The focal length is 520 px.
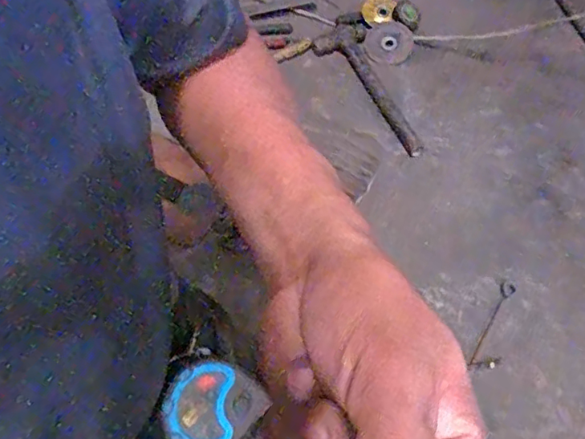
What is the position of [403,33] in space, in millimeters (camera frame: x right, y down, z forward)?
(218, -366, 1000)

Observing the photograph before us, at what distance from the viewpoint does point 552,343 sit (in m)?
0.72

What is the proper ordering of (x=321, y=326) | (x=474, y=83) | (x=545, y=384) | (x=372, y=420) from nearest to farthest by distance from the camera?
(x=372, y=420) < (x=321, y=326) < (x=545, y=384) < (x=474, y=83)

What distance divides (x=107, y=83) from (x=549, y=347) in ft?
2.19

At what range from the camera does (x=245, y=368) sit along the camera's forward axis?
44.7cm

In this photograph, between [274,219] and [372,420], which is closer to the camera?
[372,420]

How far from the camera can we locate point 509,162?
86.8cm

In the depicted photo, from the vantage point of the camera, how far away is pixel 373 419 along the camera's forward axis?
0.17 meters

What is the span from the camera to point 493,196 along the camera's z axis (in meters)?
0.86

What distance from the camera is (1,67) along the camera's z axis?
0.34 m

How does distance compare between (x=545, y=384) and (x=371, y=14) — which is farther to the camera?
(x=371, y=14)

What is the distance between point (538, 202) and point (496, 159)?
106mm

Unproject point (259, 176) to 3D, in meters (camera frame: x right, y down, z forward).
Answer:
(-0.017, -0.024, 0.289)

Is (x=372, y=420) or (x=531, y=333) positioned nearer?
(x=372, y=420)

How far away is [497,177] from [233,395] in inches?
24.48

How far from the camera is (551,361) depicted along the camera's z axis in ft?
2.32

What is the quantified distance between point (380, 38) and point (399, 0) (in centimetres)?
9.6

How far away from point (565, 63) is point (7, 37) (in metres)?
0.93

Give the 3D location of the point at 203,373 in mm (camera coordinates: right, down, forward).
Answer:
(-71, 124, 432)

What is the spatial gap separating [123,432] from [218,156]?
0.743 feet

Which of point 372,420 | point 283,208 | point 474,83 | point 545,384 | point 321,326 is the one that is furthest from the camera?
point 474,83

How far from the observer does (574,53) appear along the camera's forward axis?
0.94 m

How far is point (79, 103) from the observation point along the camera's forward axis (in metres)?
0.36
